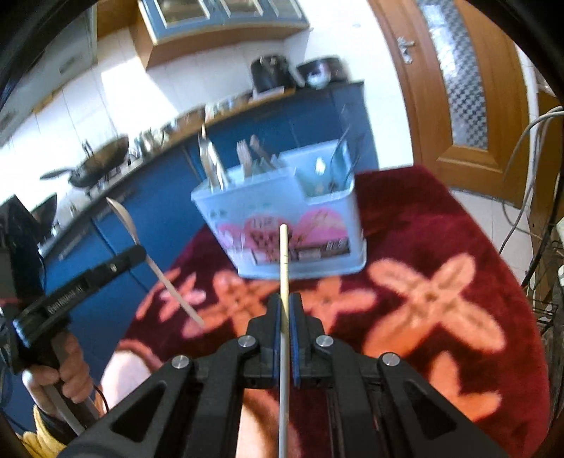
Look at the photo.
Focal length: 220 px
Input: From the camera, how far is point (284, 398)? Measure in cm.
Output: 9.5 cm
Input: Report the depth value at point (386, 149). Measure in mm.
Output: 1371 mm
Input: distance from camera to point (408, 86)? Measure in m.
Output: 0.907 m
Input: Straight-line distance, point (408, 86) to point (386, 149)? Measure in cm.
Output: 54.3 cm
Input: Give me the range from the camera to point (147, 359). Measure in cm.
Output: 22.8 cm
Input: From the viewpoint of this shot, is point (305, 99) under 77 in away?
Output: Yes
